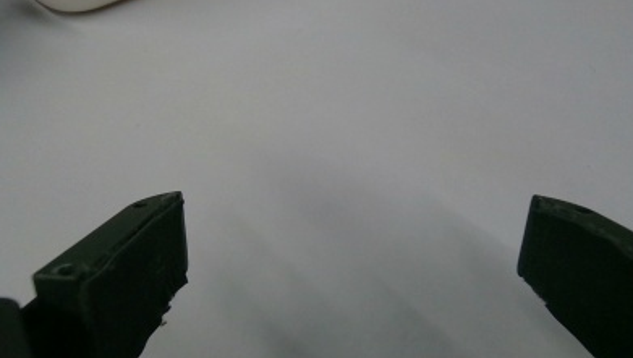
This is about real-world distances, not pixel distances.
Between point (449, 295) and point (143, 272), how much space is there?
0.104m

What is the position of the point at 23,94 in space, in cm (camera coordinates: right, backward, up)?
(-17.6, -20.9, 5.1)

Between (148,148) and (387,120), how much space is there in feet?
0.409

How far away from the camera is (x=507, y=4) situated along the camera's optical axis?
0.846ft

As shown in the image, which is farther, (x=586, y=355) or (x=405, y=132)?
(x=405, y=132)

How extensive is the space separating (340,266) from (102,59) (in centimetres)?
21.0

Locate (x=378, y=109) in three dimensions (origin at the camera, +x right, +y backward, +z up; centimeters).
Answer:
(3.3, -19.1, 3.8)

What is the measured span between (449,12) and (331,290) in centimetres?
22.4

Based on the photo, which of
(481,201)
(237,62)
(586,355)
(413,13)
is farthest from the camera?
(413,13)

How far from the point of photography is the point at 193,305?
0.424 feet

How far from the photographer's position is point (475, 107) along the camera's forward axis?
0.622 feet

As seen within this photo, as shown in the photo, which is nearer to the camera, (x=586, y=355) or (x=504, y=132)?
(x=586, y=355)

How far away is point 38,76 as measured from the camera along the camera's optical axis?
0.220 m

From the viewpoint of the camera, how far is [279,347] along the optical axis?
0.119 meters

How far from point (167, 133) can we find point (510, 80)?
0.195m

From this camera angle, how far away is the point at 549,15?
0.246 meters

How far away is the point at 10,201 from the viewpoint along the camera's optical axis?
161 millimetres

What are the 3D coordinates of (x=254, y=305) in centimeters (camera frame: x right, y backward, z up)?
(-2.2, -12.9, -4.6)

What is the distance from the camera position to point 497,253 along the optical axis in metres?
0.137

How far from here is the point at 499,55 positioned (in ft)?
0.718

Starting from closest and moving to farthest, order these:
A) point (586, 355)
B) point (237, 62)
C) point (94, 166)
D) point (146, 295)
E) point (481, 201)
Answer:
point (146, 295)
point (586, 355)
point (481, 201)
point (94, 166)
point (237, 62)

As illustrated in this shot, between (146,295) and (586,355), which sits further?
(586,355)

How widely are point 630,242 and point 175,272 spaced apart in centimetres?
9.4
